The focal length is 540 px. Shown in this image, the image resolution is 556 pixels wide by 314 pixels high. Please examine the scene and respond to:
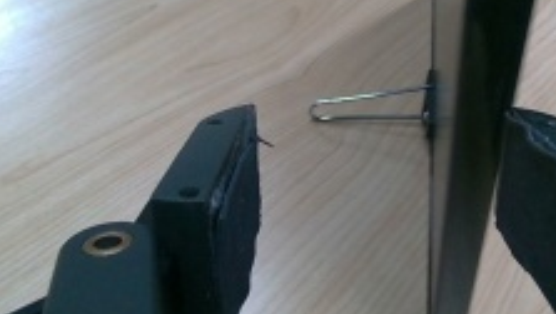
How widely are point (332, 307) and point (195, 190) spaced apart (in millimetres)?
186

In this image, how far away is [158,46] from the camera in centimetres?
33.7

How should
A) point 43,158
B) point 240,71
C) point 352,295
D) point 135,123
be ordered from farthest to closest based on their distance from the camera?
point 240,71 > point 135,123 > point 43,158 > point 352,295

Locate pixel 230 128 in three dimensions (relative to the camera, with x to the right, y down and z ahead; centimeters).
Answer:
(-0.8, -0.5, 9.6)

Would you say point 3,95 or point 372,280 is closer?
point 372,280

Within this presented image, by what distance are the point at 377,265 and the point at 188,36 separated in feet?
0.607

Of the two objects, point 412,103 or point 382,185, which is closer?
point 382,185

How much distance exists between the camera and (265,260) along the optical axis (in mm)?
259

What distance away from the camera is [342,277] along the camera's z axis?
25.9 centimetres

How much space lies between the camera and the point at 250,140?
0.096 m

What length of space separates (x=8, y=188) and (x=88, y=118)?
0.053 m

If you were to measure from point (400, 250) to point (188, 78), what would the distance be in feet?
0.513

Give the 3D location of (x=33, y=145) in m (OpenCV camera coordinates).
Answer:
(-0.121, -0.006, 0.281)

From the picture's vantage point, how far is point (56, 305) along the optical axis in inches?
2.49

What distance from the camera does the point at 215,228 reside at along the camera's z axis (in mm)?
77

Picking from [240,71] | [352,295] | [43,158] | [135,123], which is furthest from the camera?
[240,71]

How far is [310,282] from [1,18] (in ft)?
0.785

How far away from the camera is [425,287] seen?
0.857ft

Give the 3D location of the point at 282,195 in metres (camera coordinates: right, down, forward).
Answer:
(0.003, 0.020, 0.283)

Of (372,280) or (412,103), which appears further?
(412,103)

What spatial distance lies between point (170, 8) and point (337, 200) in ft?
0.568

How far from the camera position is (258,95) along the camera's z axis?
32.2 centimetres

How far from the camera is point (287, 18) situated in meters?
0.370
